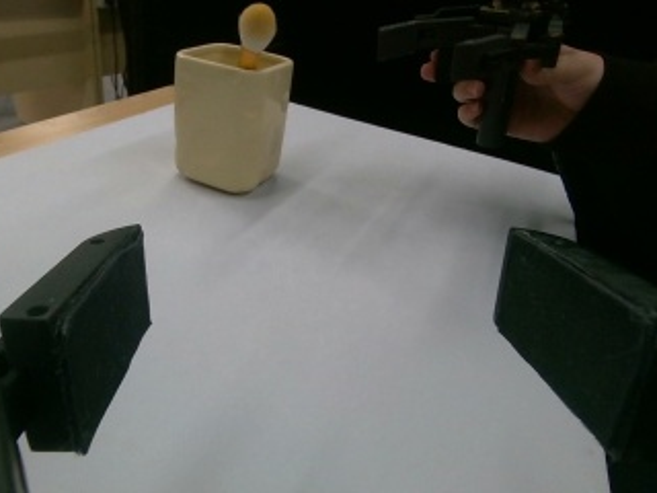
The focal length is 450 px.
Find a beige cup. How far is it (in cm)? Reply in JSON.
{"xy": [230, 97], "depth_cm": 35.3}
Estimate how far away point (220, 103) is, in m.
0.359
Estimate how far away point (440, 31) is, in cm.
35.0
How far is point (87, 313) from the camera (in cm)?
7.2
